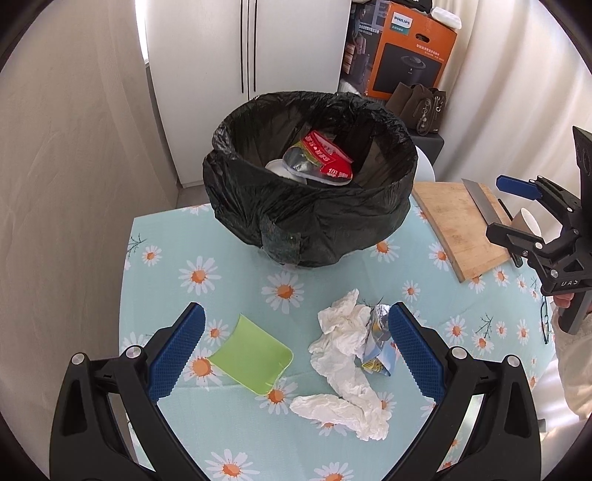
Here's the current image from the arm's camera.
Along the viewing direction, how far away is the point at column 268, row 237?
238 mm

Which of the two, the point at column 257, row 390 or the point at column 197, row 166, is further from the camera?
the point at column 197, row 166

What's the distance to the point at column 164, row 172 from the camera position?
1083 mm

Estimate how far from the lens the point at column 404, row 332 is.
90 mm

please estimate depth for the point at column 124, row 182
628 mm

